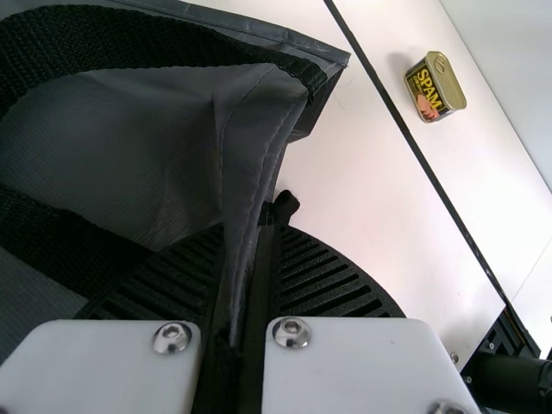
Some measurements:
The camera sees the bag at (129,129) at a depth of 9.5 inches.
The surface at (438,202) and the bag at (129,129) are 15.8 inches apart.
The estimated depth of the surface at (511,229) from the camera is 21.3 inches.
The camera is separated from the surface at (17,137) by 8.1 inches.
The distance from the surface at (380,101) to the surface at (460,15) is 12.4 inches.
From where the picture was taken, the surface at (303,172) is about 14.3 inches away.
